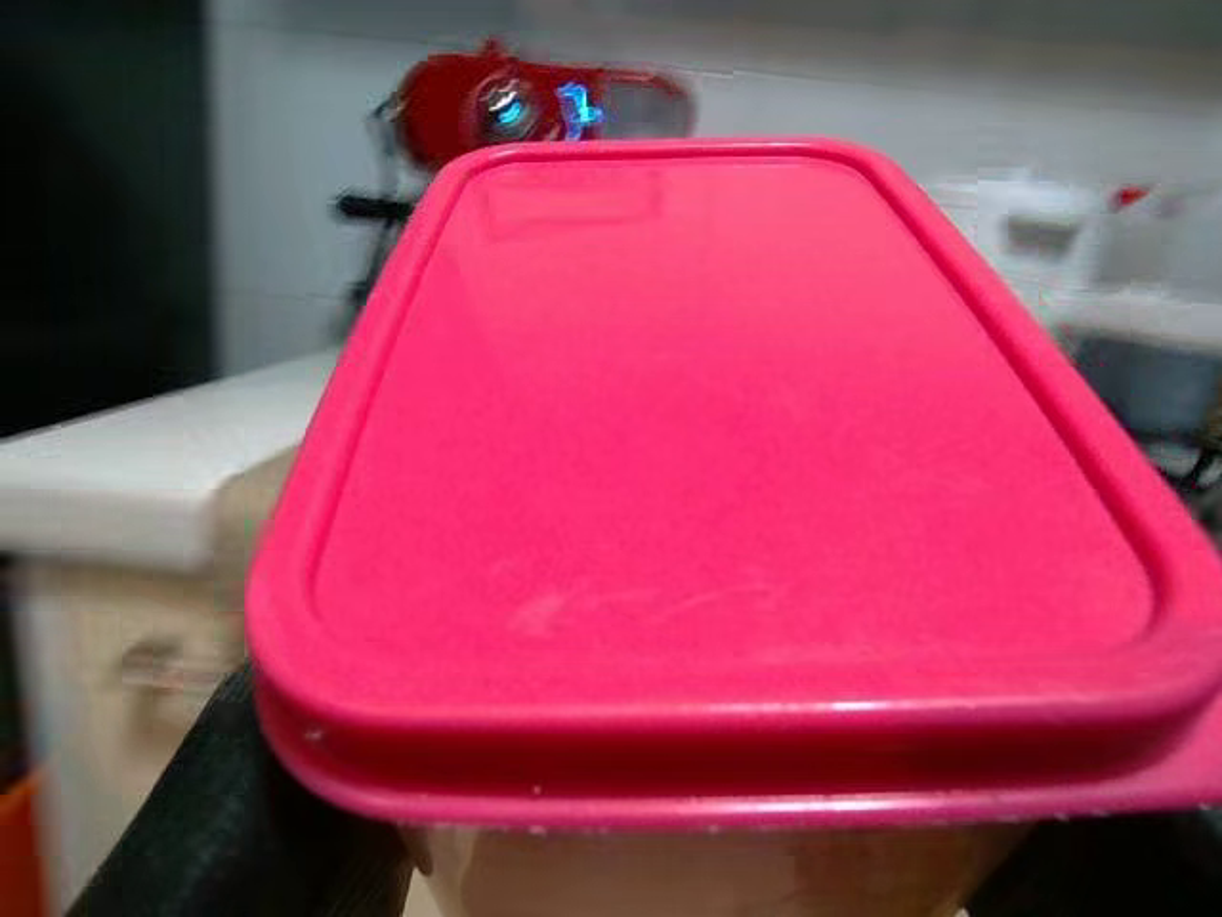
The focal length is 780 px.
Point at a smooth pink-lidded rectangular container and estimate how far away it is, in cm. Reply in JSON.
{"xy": [728, 478], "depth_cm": 6.2}
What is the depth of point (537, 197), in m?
0.09
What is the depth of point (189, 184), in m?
0.81
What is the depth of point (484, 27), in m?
0.84
